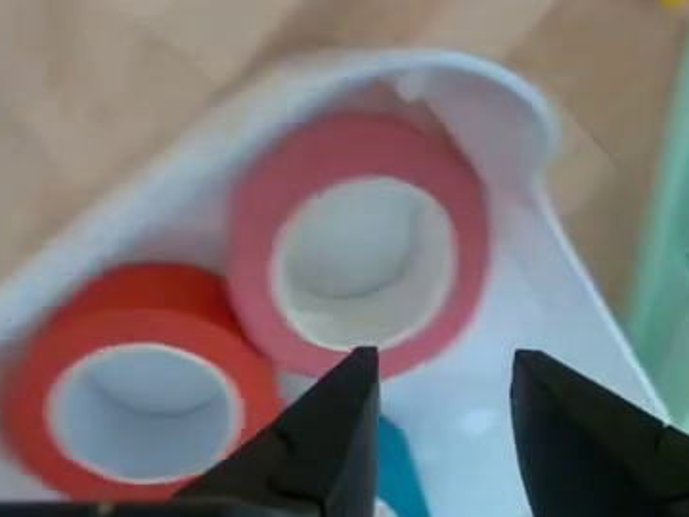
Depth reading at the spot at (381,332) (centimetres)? Roughly 15.6 centimetres.
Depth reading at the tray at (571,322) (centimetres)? Roughly 17.8 centimetres.
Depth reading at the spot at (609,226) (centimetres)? Roughly 17.8 centimetres.
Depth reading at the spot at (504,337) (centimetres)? Roughly 18.3 centimetres.
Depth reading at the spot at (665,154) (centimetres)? Roughly 17.1 centimetres.
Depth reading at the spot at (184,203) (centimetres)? Roughly 15.2 centimetres.
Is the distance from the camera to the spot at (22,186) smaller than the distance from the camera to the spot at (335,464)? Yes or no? No.
